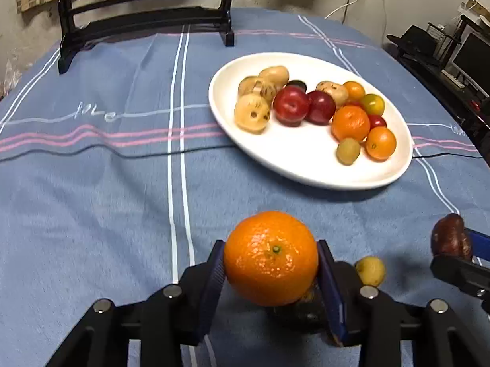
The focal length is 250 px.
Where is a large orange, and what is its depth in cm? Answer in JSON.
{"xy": [270, 254], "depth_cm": 9.7}
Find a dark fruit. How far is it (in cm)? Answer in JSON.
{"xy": [321, 103], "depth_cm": 26.7}
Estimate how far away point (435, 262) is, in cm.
11.8
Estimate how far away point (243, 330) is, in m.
0.15
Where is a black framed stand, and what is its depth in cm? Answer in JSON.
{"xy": [193, 17], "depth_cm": 39.3}
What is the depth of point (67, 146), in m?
0.20
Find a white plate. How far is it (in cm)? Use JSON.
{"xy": [301, 153], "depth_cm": 25.4}
